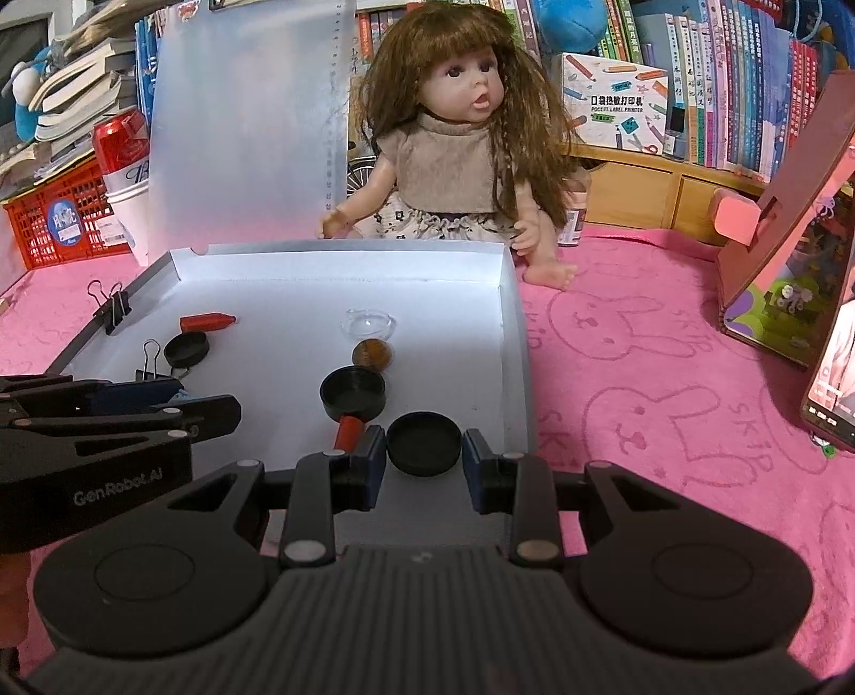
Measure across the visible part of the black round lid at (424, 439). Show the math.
True span ≈ 2.8 cm
Edge pixels: (424, 411), (424, 476)
Span in the image = 476 - 411 = 65 px
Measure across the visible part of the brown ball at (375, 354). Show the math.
True span ≈ 2.2 cm
Edge pixels: (354, 348), (392, 359)
Span in the image = √((392 - 354)² + (359 - 348)²) = 40 px
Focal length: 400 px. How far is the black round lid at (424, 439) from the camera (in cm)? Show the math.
Depth = focal length × true span / span in the image = 400 × 2.8 / 65 = 17.2 cm
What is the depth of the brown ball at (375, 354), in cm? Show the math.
Depth = focal length × true span / span in the image = 400 × 2.2 / 40 = 22.0 cm
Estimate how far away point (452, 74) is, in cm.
24.4
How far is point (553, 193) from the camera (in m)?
0.30
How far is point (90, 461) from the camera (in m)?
0.07
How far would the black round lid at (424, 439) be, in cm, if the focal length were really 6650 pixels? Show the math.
Depth = focal length × true span / span in the image = 6650 × 2.8 / 65 = 286.5 cm
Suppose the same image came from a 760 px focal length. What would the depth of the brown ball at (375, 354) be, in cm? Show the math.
Depth = focal length × true span / span in the image = 760 × 2.2 / 40 = 41.8 cm
